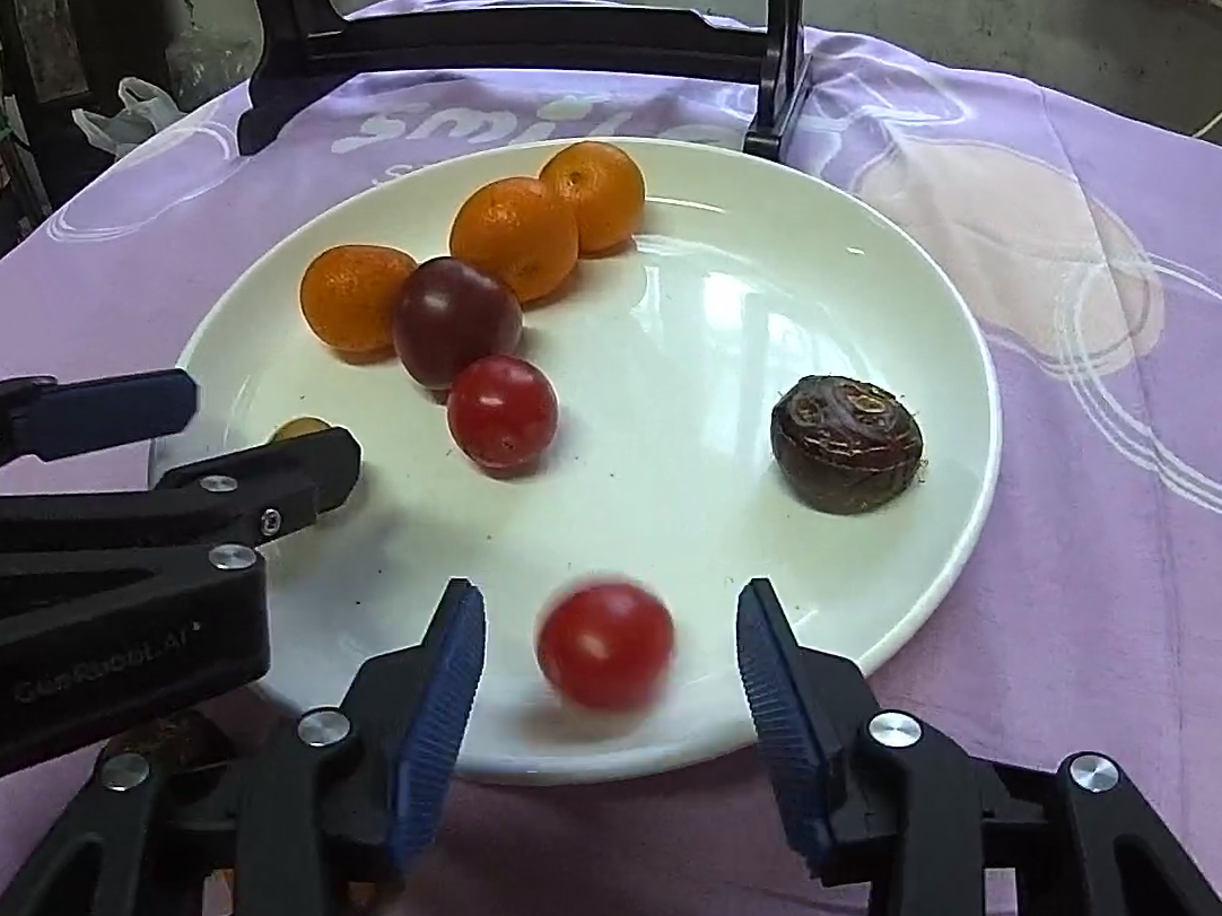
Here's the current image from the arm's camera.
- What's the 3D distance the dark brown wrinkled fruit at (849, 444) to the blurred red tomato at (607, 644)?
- It comes to 7.9cm.
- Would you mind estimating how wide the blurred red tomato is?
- Close to 2.9cm.
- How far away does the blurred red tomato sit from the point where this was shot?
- 13.6cm or so.
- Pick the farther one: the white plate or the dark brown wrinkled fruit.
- the white plate
